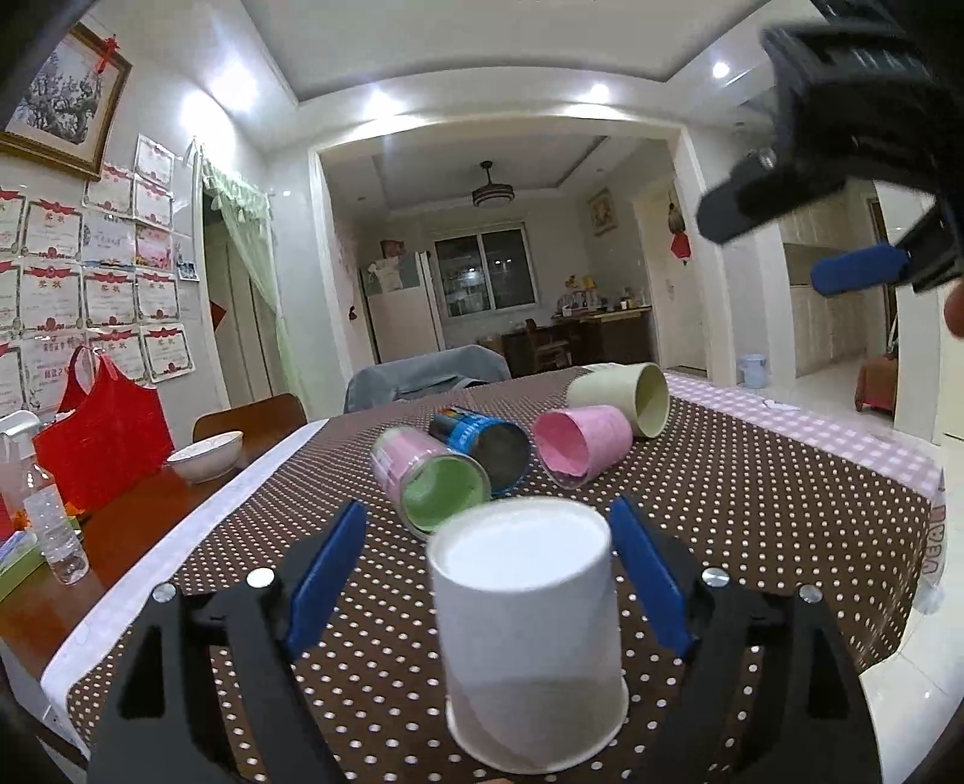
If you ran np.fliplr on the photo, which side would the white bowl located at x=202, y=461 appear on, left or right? right
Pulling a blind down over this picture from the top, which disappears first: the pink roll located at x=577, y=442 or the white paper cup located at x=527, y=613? the pink roll
